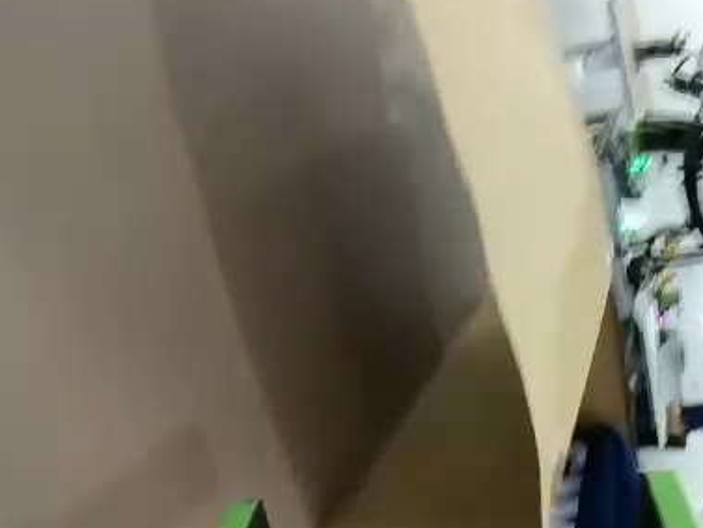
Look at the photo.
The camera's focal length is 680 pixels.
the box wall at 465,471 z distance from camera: 23 cm
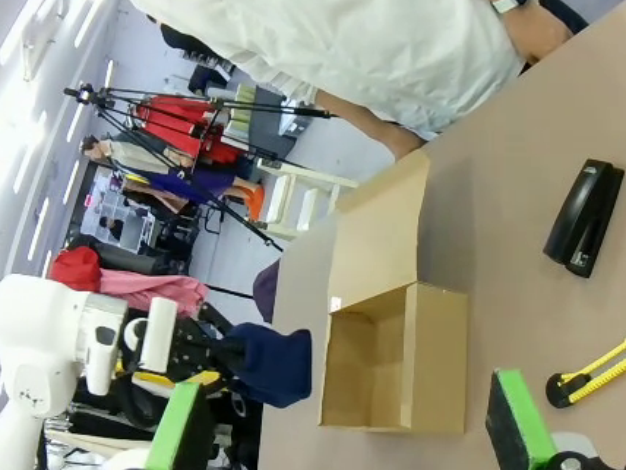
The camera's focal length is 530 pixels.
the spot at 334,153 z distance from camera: 346 cm
